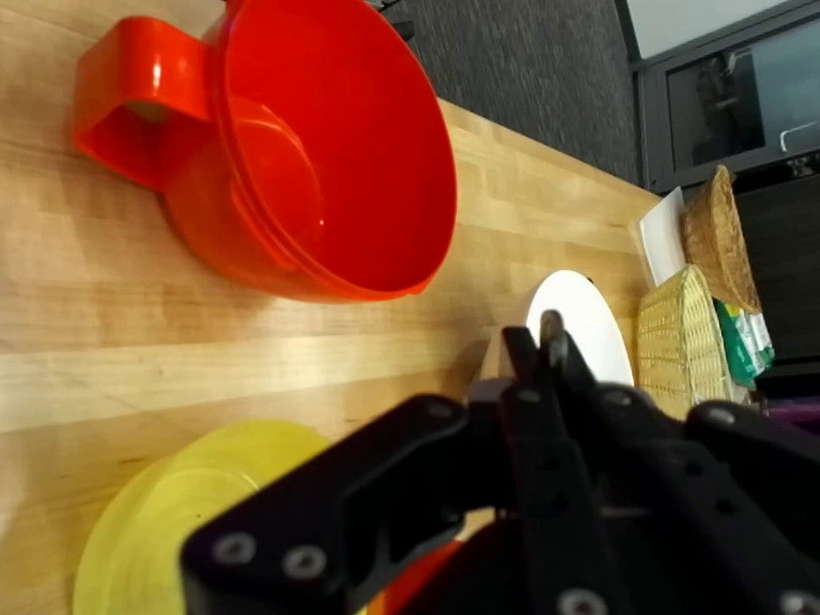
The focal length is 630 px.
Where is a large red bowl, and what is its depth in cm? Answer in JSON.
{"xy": [342, 155], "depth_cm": 34.0}
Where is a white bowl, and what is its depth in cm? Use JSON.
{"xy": [590, 329], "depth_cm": 47.3}
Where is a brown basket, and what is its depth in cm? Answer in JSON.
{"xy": [723, 248], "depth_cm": 95.5}
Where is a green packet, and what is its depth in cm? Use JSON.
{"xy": [744, 345], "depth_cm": 98.5}
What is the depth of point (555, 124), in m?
3.16
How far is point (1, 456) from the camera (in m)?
0.21
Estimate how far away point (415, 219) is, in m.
0.32
